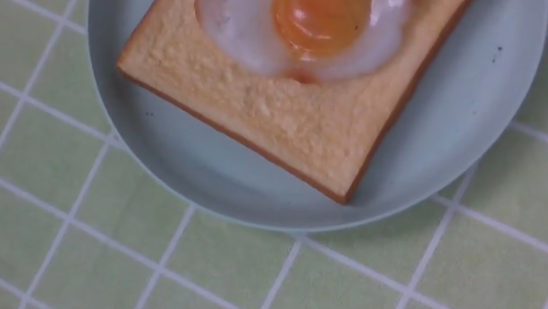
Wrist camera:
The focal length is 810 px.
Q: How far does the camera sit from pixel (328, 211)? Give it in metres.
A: About 0.339 m.
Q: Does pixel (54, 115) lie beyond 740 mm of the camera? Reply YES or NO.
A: NO
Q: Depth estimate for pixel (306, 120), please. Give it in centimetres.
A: Depth: 33.7 cm.
